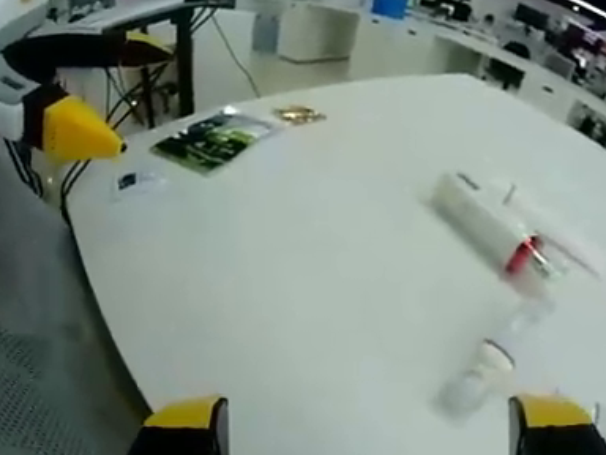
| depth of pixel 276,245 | 0.290 m. |
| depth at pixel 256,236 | 0.297 m. |
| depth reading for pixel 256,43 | 3.883 m. |
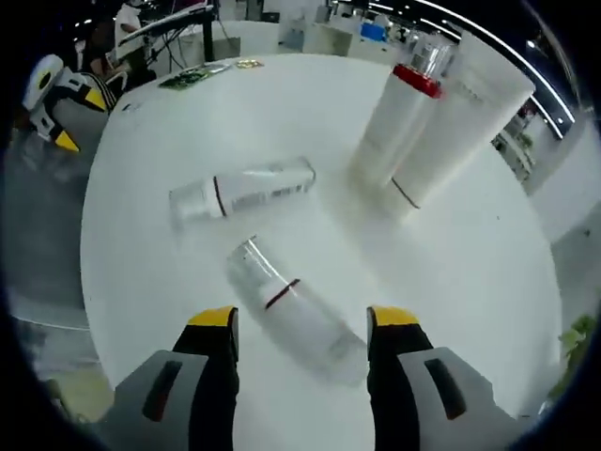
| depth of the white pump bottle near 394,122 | 0.132 m. |
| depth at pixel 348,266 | 0.154 m. |
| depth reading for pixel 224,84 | 0.286 m. |
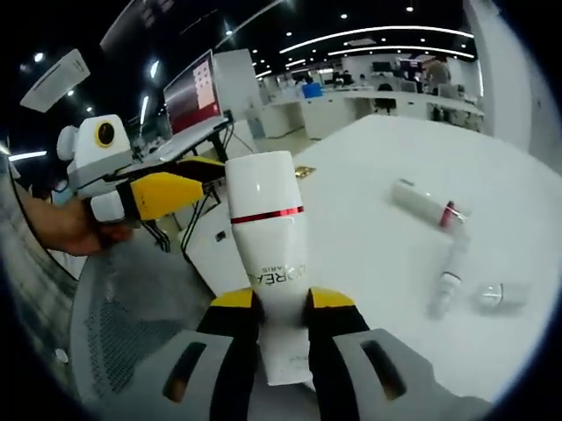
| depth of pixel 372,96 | 1.952 m. |
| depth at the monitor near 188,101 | 0.500 m. |
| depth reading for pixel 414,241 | 0.236 m. |
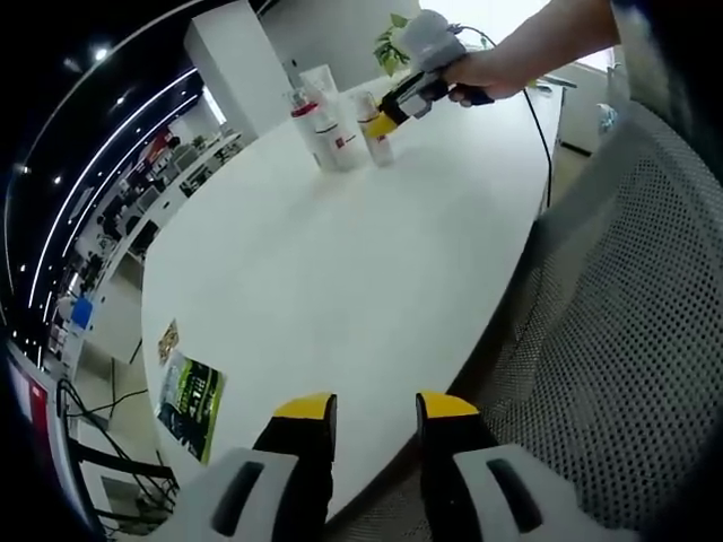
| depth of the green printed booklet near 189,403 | 0.201 m. |
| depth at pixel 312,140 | 0.318 m. |
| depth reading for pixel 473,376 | 0.161 m. |
